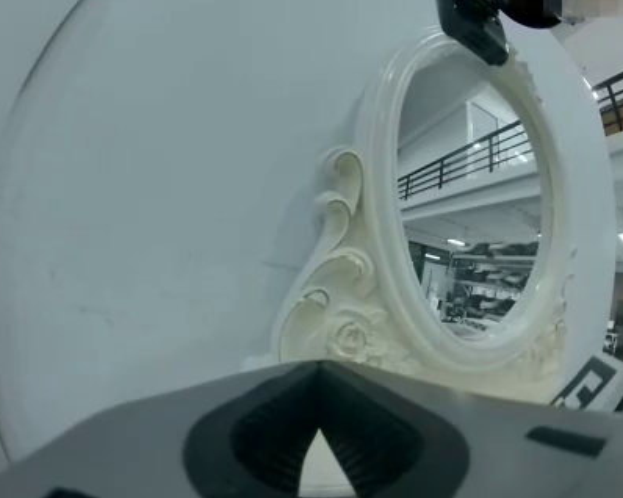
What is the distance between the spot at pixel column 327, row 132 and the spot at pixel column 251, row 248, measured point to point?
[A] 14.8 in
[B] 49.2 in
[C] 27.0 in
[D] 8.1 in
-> D
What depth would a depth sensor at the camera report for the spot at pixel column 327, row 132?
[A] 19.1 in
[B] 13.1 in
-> B
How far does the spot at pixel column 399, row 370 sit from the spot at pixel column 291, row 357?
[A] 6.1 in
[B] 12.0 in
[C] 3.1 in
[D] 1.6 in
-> A
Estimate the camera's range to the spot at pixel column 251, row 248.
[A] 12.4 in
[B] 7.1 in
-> A
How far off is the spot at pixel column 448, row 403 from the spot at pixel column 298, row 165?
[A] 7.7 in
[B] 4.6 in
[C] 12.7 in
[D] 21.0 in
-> C
